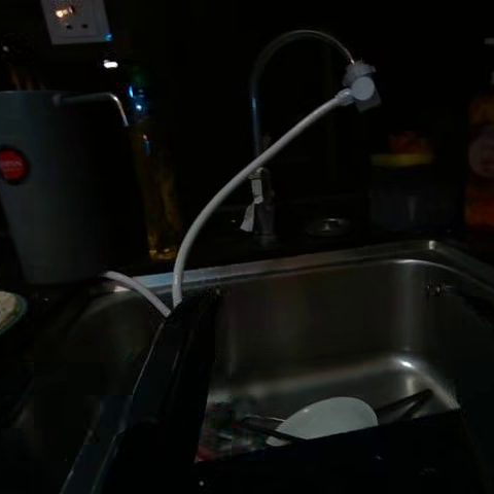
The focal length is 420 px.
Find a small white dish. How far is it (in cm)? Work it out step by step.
Location: (334, 416)
Endpoints: (276, 427), (371, 408)
Span in pixels = √((371 - 276)² + (427 - 408)²) = 97 px
Actual span ≈ 13.6 cm
Depth = focal length · actual span / span in pixels = 420 · 13.6 / 97 = 58.9 cm
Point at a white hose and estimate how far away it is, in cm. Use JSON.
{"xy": [344, 98], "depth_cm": 52.3}
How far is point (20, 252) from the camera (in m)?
0.552
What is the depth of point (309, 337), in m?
0.651
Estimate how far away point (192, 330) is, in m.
0.081
